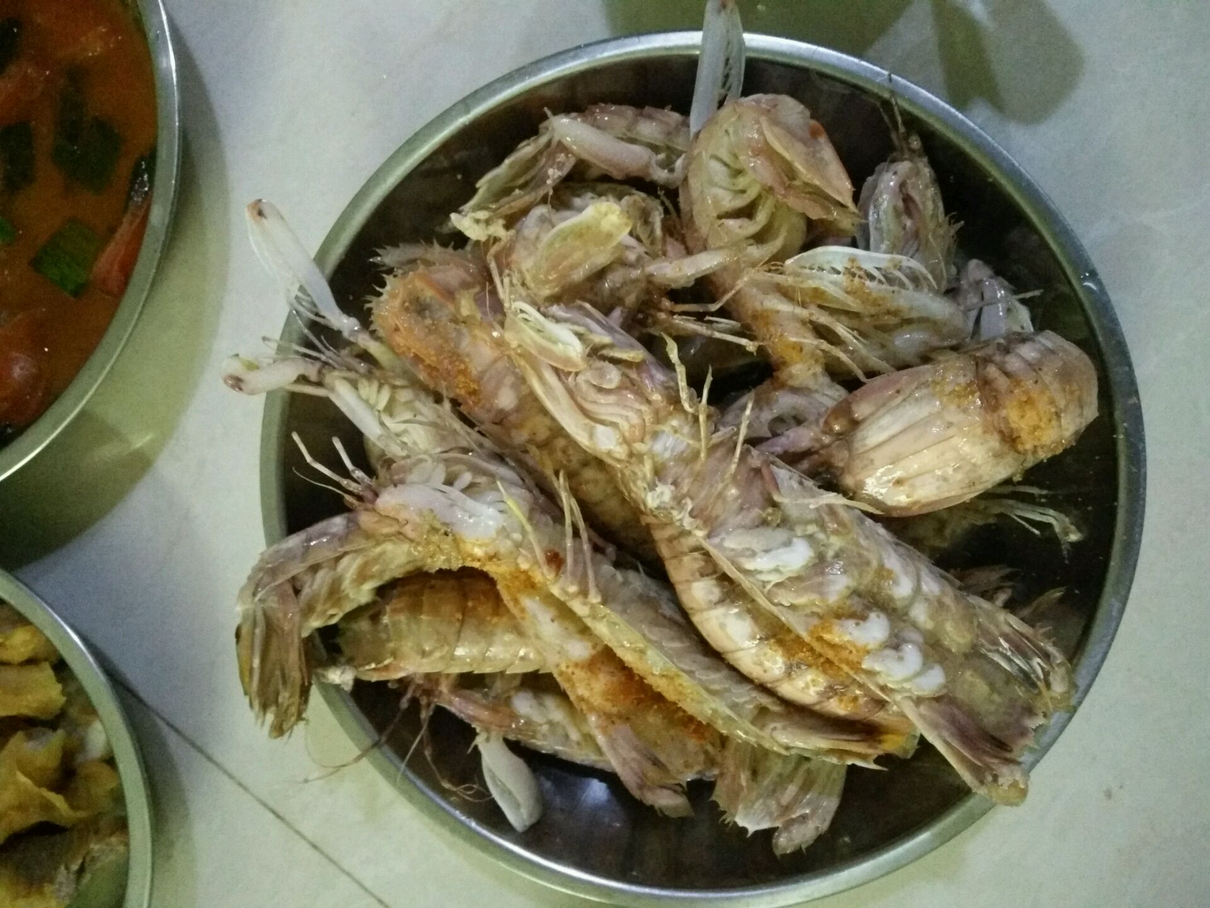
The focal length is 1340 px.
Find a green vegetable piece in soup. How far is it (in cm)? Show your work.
Location: (68, 257)
Endpoints: (55, 285), (86, 224)
Apparent size = √((86 - 55)² + (285 - 224)²) = 68 px
True size ≈ 1.8 cm
Distance from the camera = focal length · true size / apparent size = 1340 · 1.8 / 68 = 35.5 cm
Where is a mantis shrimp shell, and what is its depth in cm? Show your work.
Location: (961, 422)
Endpoints: (832, 470), (1094, 373)
Apparent size = √((1094 - 832)² + (470 - 373)²) = 279 px
True size ≈ 5.8 cm
Distance from the camera = focal length · true size / apparent size = 1340 · 5.8 / 279 = 27.9 cm
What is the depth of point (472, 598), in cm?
32.1
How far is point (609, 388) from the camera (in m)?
0.271
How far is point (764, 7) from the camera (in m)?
0.330
